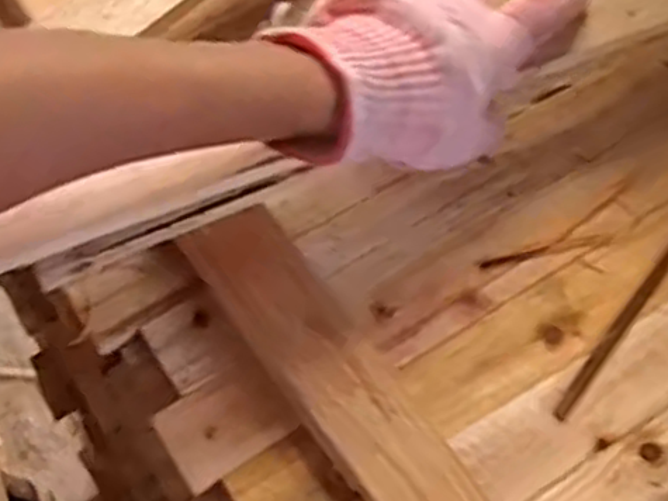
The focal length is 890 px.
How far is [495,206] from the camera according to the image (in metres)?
0.48

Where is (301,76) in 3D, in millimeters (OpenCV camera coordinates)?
(-13, -70, 365)

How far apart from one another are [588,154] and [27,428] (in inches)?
62.42

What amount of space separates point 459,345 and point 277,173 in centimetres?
12.4

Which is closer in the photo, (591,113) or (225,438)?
(225,438)

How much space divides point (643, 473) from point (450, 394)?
9.3 cm

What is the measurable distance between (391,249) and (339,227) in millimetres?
29

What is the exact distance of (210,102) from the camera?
1.136 ft

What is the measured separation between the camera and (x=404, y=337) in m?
0.45

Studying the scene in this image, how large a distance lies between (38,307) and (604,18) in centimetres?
37.0

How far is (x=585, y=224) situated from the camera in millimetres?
482

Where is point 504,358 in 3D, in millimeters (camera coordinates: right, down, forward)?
(83, 53, 448)

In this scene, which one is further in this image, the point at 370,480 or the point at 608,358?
the point at 608,358

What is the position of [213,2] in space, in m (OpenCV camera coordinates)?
(-0.066, -0.135, 0.485)

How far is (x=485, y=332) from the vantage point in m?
0.45

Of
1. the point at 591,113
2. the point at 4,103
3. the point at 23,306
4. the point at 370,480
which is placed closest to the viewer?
the point at 4,103

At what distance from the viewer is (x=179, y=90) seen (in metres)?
0.33

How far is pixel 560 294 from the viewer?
0.46 metres

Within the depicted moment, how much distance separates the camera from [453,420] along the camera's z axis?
43.1 centimetres

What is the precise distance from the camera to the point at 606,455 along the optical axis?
1.409ft

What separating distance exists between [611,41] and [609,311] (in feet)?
0.44

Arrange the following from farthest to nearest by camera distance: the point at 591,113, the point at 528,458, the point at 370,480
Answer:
1. the point at 591,113
2. the point at 528,458
3. the point at 370,480

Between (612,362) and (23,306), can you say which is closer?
(612,362)
